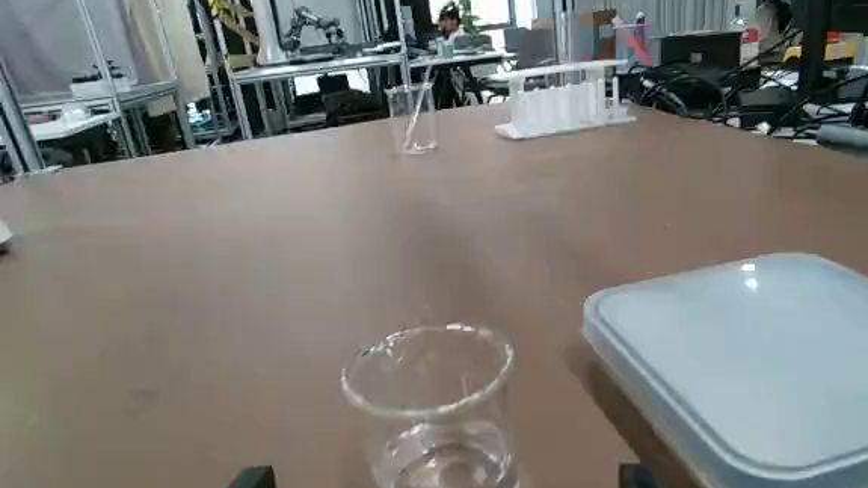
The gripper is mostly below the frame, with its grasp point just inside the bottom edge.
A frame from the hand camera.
Question: With depth held fixed, what translation aligns the gripper with the balance at <800, 381>? [metres]
Answer: 0.129 meters right and 0.001 meters up.

Question: If the hand keeps moving straight where it points, how far until the fingertips are level with the balance at <800, 381>? [metres]
Answer: Roughly 0.068 meters.

